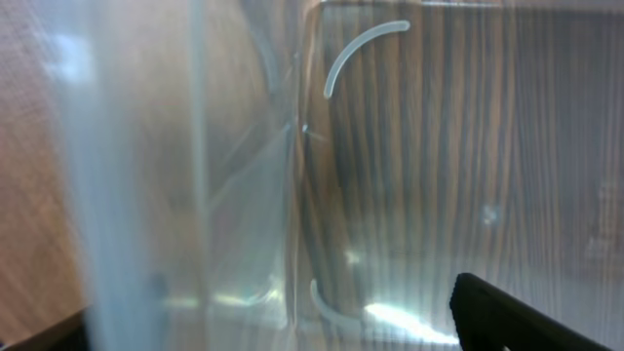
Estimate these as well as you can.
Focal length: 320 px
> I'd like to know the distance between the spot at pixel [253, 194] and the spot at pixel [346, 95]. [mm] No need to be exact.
60 millimeters
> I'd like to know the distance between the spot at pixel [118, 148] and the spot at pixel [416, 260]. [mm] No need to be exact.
146 millimeters
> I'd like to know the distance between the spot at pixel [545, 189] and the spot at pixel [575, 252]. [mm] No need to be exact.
38 millimeters
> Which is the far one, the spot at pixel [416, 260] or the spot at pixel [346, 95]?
the spot at pixel [416, 260]
